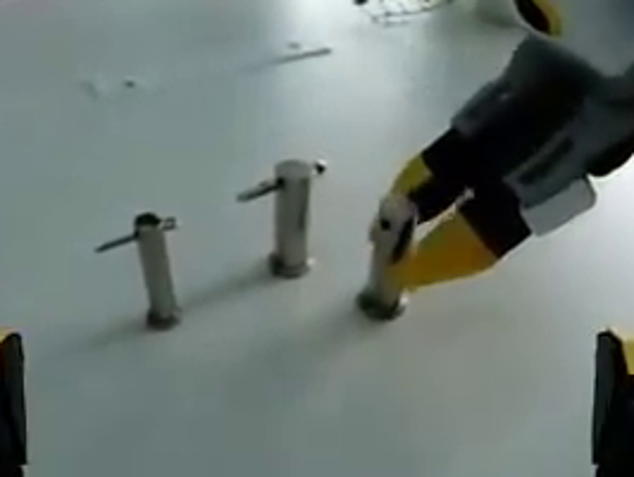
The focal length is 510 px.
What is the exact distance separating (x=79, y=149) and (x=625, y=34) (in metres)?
0.383

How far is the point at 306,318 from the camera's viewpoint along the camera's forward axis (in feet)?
0.870

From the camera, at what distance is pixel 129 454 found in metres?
0.193

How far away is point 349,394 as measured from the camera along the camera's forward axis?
229mm

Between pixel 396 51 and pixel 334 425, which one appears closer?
pixel 334 425

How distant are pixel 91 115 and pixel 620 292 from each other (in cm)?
45.1

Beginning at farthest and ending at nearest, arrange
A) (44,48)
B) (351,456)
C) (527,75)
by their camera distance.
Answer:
(44,48)
(527,75)
(351,456)

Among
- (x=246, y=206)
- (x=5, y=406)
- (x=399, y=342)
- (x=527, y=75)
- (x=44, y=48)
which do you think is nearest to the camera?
(x=5, y=406)

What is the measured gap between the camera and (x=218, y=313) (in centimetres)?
26.2

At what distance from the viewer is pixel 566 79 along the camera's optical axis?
8.15 inches

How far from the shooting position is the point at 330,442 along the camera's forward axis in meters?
0.209

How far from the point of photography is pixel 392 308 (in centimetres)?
26.6

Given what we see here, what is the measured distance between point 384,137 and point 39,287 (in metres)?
0.299

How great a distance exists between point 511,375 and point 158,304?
17.8 cm

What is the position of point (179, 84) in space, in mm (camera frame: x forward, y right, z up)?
(488, -142, 155)

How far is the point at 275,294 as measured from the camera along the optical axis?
0.277 meters

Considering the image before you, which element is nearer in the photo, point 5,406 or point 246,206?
point 5,406

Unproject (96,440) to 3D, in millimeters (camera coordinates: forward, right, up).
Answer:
(194, -92, -93)

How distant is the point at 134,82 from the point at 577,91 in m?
0.437

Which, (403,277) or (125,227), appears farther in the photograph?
(125,227)

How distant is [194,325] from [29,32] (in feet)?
2.007

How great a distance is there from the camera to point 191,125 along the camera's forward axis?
42.2cm

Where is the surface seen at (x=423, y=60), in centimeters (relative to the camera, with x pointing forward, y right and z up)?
(59.9, 13.6, 22.0)
